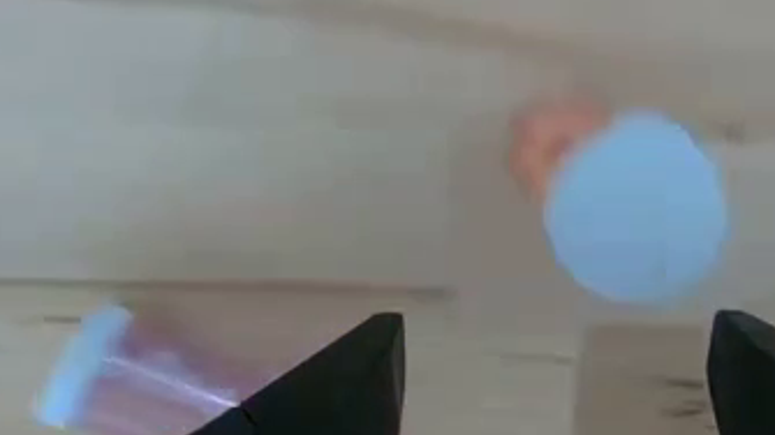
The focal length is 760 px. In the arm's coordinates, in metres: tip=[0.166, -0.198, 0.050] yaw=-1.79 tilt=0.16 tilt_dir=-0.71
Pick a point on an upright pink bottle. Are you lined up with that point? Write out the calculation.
Upright pink bottle: at (632, 207)
Where the gripper would land: (515, 240)
Offset right in the picture ≈ 0.010 m
Offset up in the picture ≈ 0.020 m
Picture right, in the arm's axes = (cos(yaw), sin(yaw)) = (cos(-1.79), sin(-1.79)) = (-0.217, -0.976)
Picture up, in the arm's axes = (-sin(yaw), cos(yaw)) = (0.976, -0.217)
Move = offset right × picture right + offset up × picture up = 0.010 × (-0.217, -0.976) + 0.020 × (0.976, -0.217) = (0.017, -0.014) m
Goal = tip + move = (0.166, -0.198) + (0.017, -0.014) = (0.183, -0.212) m
Distance to move = √(0.017² + (-0.014)²) = 0.022 m
Lined up (within 0.02 m)? 0.022 ≥ 0.02, so no
